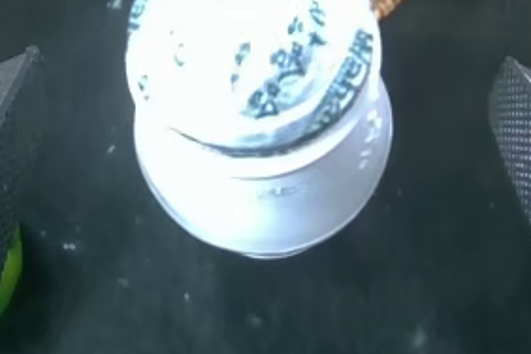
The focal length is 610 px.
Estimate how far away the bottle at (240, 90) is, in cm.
7.5
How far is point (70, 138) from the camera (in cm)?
22.2
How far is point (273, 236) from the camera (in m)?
0.111
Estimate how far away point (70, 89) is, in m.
0.227
